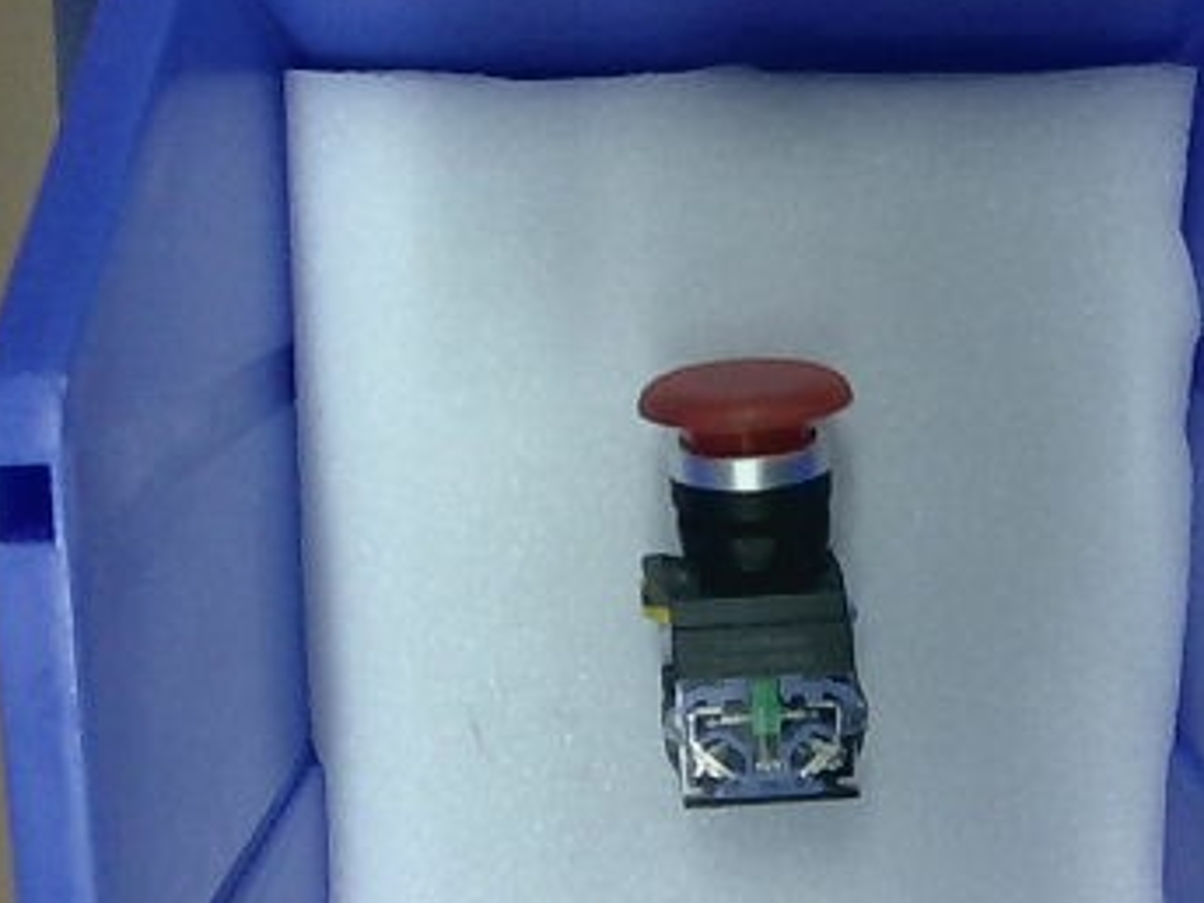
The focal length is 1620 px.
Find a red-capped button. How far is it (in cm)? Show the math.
Location: (740, 407)
Edges: (638, 407), (841, 407)
Span in pixels = 841 - 638 = 203 px
True span ≈ 3.5 cm
Depth = focal length · true span / span in pixels = 1620 · 3.5 / 203 = 27.9 cm
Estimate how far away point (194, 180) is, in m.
0.26
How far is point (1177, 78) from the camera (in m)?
0.30
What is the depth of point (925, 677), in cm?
32.0
